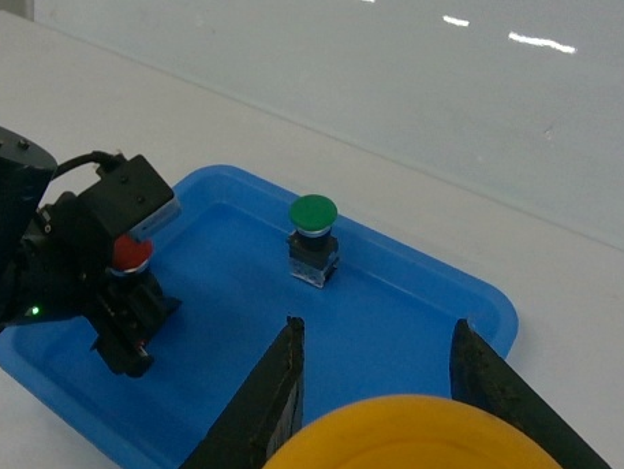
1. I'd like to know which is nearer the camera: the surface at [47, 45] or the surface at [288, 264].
the surface at [288, 264]
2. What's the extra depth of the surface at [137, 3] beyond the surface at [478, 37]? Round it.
22 centimetres
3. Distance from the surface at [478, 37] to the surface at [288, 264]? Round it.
29 centimetres
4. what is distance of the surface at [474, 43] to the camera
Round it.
52 centimetres
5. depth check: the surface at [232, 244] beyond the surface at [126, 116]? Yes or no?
no
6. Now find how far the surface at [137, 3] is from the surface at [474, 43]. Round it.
46 centimetres
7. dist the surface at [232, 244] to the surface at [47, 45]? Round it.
50 centimetres
